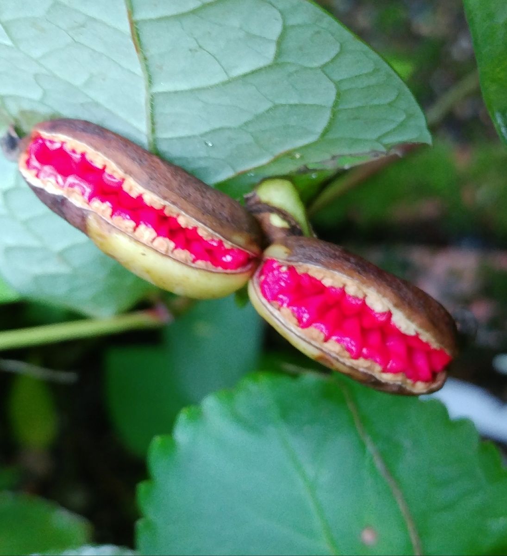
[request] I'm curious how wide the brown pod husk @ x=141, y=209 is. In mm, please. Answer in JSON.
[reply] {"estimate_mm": 16}
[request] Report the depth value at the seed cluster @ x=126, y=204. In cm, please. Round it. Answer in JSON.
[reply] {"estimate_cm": 12}
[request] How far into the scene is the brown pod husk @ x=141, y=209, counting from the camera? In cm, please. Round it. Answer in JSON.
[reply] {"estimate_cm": 12}
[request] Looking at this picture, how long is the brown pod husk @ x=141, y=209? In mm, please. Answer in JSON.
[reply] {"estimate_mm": 38}
